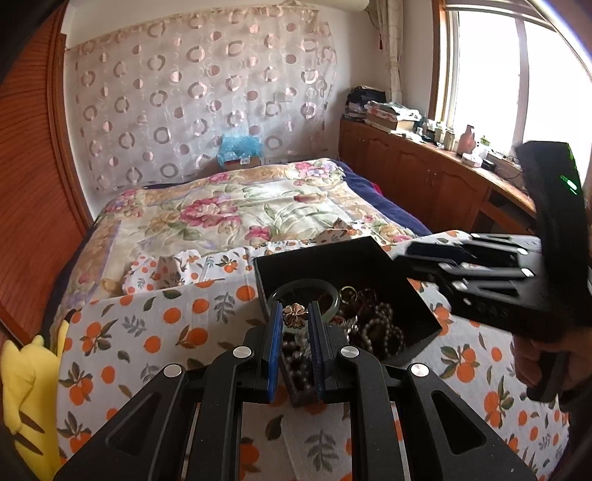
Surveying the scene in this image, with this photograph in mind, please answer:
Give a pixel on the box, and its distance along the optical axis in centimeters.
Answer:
(414, 296), 17.8 centimeters

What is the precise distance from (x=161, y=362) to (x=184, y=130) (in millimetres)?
1870

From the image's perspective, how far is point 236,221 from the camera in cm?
86.5

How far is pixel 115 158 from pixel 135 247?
1319 millimetres

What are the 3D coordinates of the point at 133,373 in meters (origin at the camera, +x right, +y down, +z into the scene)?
(-0.161, 0.120, 0.158)

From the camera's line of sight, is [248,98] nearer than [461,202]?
No

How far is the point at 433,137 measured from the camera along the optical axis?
1.360 meters

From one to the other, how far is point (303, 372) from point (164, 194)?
121.2cm

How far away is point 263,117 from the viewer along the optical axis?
5.531 feet

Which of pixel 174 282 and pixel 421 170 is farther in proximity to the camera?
pixel 421 170

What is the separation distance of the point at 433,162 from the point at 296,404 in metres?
1.502

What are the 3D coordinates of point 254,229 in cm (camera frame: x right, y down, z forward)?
(-15.0, -8.3, 82.6)

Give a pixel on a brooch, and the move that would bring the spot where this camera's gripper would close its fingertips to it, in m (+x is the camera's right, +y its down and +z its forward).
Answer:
(295, 315), offset (0.000, 0.002, -0.001)

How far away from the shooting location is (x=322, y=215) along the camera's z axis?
907 mm

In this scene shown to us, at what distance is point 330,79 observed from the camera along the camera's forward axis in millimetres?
1597

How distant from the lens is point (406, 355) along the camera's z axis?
5.82 inches

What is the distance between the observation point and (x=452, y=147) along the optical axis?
1.209 m

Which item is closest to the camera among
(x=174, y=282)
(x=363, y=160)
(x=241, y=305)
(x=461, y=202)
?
(x=241, y=305)

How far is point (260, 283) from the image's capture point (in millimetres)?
185
